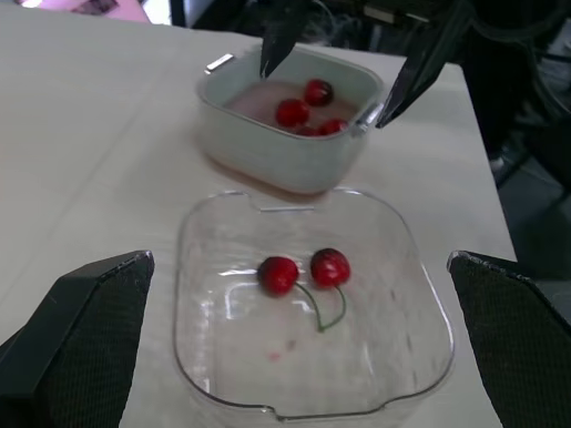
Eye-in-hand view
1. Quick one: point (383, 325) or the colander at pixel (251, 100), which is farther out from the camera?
Looks like the colander at pixel (251, 100).
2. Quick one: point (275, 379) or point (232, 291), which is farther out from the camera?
Looks like point (232, 291).
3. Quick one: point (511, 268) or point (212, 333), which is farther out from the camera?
Looks like point (212, 333).
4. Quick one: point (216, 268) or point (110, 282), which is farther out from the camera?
Looks like point (216, 268).
